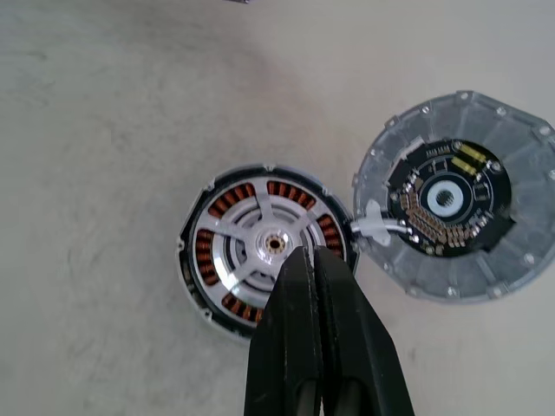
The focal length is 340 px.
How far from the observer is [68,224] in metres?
0.171

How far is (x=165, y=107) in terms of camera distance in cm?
21.0

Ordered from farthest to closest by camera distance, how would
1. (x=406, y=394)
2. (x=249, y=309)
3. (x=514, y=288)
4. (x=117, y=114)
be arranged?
(x=117, y=114) → (x=249, y=309) → (x=514, y=288) → (x=406, y=394)

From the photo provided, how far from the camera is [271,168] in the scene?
0.549ft

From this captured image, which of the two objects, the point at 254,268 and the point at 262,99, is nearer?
the point at 254,268

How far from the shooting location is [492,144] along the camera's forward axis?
121mm

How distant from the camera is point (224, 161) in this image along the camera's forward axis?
0.204 m

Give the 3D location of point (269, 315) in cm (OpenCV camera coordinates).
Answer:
(-0.1, 2.3, 7.2)

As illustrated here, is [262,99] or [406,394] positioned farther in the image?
[262,99]

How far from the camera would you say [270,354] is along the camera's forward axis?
6.3 centimetres

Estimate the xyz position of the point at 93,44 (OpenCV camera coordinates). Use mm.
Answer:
(-116, -105, 217)

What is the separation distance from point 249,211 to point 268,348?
10.2cm

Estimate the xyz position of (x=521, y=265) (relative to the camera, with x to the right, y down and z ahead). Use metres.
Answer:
(0.083, 0.019, 0.114)

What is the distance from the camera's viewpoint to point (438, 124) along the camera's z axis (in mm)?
126

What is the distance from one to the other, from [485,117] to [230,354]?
0.478 feet

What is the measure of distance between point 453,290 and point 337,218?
2.28 inches

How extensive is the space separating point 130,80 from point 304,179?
0.433 feet

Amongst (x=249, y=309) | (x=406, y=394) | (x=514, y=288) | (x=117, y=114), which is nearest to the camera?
(x=406, y=394)

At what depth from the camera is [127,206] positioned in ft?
0.595

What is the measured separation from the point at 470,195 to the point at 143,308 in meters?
0.151

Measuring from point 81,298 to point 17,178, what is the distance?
0.074 metres

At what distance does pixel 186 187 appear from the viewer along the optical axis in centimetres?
19.2

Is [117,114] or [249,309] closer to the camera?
[249,309]
